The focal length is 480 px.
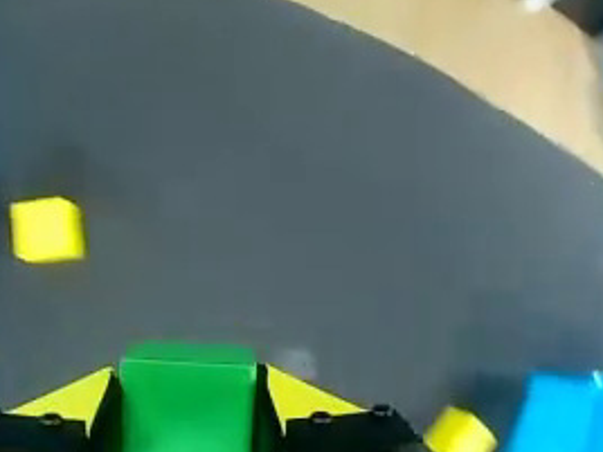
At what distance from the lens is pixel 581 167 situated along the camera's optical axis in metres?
0.36

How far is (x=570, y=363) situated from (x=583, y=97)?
1371 millimetres

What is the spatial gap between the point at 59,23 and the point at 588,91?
1.63 meters

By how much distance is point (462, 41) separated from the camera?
125.8 cm

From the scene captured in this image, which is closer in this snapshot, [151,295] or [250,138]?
[151,295]

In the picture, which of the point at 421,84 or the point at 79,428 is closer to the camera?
the point at 79,428

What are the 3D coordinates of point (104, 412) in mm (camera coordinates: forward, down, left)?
(90, 41, 40)

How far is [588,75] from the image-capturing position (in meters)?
1.38

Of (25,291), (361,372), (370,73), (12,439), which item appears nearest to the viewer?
(12,439)

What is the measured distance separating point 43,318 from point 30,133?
113 millimetres

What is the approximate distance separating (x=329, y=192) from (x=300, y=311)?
0.07m

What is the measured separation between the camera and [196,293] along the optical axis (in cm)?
26.7

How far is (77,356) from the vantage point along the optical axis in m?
0.24

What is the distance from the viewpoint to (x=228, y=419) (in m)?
0.10

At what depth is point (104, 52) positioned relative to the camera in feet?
0.89

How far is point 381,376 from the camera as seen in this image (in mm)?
291

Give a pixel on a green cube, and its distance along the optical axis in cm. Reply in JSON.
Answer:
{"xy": [187, 423], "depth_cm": 10.2}

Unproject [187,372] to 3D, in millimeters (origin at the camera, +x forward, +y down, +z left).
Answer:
(101, 33, 24)
